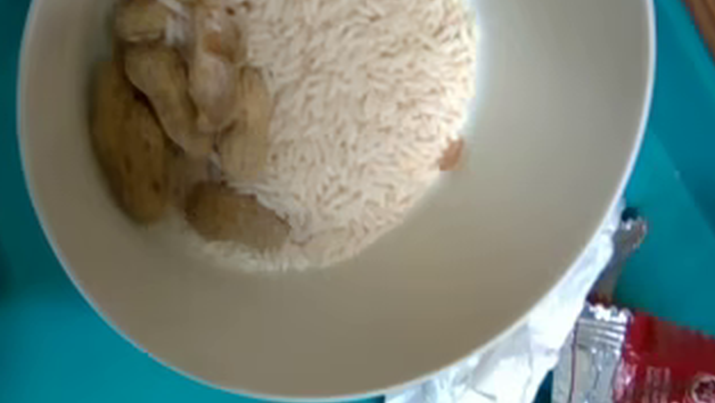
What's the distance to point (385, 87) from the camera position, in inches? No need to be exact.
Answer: Looks like 7 inches.
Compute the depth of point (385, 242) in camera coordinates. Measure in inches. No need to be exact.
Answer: It's roughly 7 inches from the lens.
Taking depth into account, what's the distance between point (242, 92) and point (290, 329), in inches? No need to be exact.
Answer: ~2 inches
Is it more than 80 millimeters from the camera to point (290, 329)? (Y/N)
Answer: Y
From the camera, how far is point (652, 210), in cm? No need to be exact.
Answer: 23 centimeters, roughly.
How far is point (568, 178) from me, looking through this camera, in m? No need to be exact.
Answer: Somewhere near 0.17 meters.
